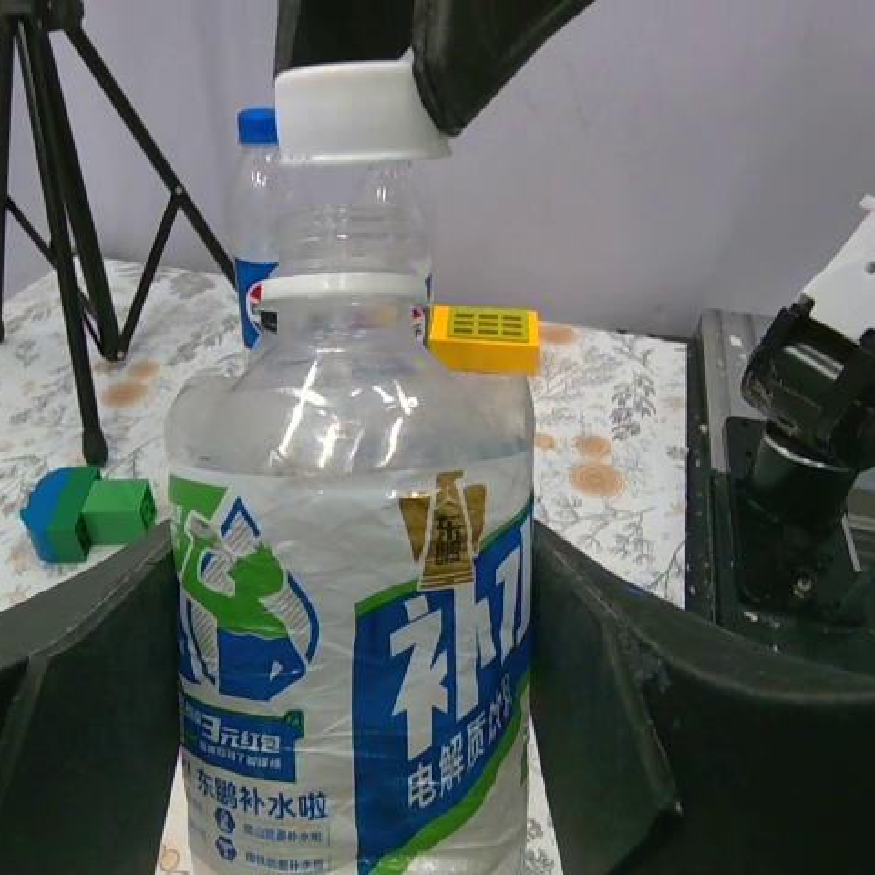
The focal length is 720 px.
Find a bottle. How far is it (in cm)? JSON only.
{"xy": [350, 487], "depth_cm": 10.4}
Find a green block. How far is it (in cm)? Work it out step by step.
Location: (119, 505)
Opposite edges: (82, 512), (155, 512)
Span in the image = 155 - 82 = 73 px
Actual span ~ 4.6 cm
Distance from the camera = focal length * actual span / span in the image = 720 * 4.6 / 73 = 45.4 cm
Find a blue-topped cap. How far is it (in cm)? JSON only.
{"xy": [257, 123], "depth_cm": 46.7}
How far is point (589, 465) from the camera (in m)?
0.547
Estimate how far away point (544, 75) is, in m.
0.643
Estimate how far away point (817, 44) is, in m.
0.572
